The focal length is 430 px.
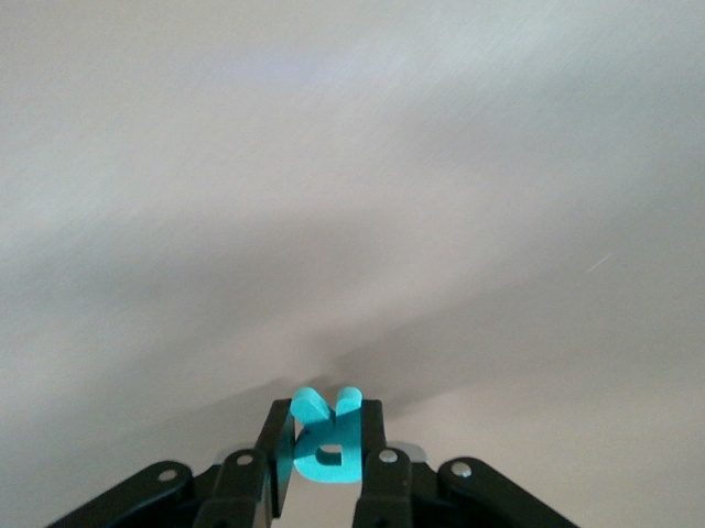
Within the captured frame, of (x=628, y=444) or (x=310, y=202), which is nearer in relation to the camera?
(x=310, y=202)

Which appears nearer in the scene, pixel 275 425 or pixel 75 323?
pixel 275 425

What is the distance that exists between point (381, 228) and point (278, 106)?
6.0 centimetres

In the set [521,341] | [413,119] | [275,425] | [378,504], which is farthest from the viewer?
[521,341]

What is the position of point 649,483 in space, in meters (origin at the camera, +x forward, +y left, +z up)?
(0.208, -0.145, -0.107)

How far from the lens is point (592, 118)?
0.17 m

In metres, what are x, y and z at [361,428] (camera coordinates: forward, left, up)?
(0.136, -0.002, -0.052)

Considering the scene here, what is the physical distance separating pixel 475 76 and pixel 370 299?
95mm

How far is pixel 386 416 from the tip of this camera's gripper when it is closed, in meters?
0.04

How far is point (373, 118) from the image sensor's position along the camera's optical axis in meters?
0.16

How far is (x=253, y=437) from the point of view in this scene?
186mm

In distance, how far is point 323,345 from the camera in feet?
0.59

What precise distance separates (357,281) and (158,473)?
96 mm

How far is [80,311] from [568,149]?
0.670 ft

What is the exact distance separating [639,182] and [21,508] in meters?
0.30

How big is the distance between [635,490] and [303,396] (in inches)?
7.06

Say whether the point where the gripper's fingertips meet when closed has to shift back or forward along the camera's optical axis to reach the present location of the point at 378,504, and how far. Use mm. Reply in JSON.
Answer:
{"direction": "back", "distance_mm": 74}

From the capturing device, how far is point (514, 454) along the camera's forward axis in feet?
0.65

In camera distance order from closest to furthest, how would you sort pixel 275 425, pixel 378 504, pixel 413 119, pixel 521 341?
pixel 378 504
pixel 275 425
pixel 413 119
pixel 521 341

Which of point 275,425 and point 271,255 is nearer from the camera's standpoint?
point 275,425

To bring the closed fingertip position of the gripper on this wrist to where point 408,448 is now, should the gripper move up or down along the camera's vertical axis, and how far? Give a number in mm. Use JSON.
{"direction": "down", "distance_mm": 23}

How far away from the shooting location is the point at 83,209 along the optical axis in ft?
0.52

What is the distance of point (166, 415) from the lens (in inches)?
7.09

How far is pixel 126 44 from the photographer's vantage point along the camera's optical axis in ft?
0.49

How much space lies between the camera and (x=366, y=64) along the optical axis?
15.6 centimetres

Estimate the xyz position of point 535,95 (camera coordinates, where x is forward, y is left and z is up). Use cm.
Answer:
(16.3, -7.0, 6.6)

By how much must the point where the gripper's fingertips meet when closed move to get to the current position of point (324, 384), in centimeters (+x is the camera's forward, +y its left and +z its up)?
(1.9, 0.2, 0.9)
